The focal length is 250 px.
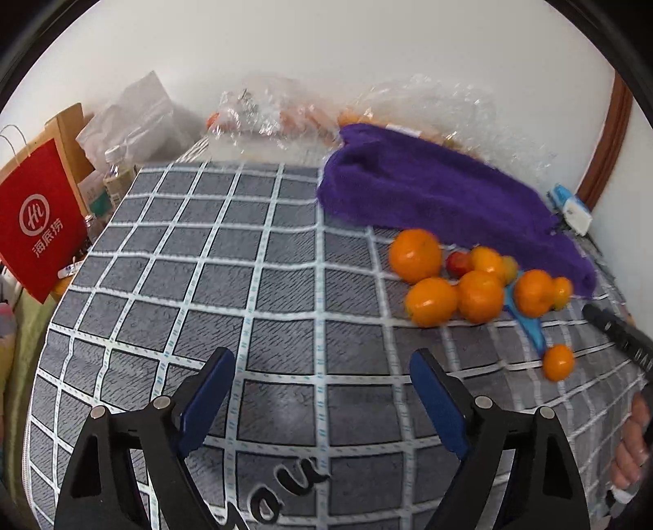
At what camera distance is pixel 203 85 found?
14.13 inches

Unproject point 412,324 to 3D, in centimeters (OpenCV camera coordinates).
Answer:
(5.7, 2.7, 15.3)

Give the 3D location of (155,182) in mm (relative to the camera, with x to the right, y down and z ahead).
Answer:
(-175, -106, 206)

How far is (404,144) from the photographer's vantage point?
12.52 inches

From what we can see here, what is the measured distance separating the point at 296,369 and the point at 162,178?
0.23m

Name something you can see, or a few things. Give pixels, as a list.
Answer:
- red paper bag [39,221]
- lone orange [557,361]

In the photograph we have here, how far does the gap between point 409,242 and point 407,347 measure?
2.78 inches

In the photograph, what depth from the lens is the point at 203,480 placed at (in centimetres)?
7.9

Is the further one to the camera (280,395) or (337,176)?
(337,176)

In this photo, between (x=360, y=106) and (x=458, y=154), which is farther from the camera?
(x=360, y=106)

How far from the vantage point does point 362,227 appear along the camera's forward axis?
0.677 ft

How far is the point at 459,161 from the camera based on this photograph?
12.52 inches

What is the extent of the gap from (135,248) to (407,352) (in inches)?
8.43

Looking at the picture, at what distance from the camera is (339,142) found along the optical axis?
271 mm

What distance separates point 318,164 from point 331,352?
0.23m

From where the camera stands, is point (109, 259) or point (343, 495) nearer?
point (343, 495)

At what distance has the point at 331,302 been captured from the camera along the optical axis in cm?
15.4

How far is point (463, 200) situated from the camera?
26.6cm
